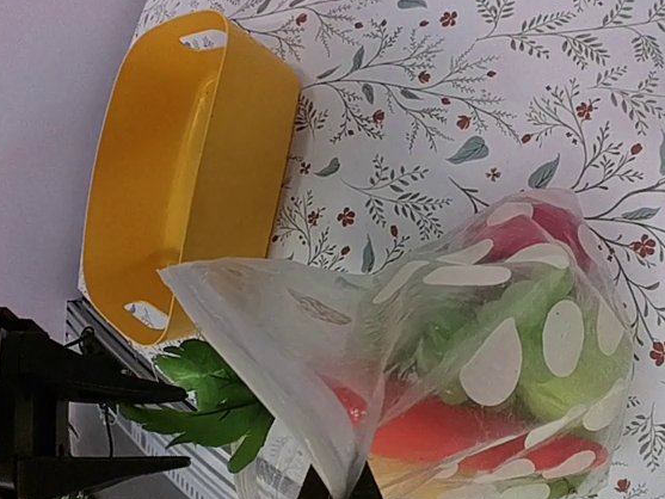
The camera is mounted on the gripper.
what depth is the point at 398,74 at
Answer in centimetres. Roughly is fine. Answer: Close to 33 centimetres.
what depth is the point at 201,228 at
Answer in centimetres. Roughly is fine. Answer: Close to 31 centimetres.
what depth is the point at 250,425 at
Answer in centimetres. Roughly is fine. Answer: Close to 19 centimetres.
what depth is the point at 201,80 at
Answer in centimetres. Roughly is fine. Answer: Close to 46 centimetres.
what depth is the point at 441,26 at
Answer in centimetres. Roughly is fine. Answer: Close to 31 centimetres.
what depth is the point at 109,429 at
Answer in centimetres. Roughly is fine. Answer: Close to 61 centimetres.
